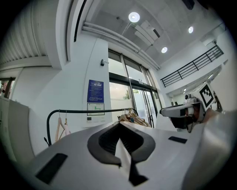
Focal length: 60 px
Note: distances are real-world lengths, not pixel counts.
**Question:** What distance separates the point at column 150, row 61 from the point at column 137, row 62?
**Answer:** 1.22 meters

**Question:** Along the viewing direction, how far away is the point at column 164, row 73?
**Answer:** 4.14 meters

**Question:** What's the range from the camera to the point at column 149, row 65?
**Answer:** 4.00 meters

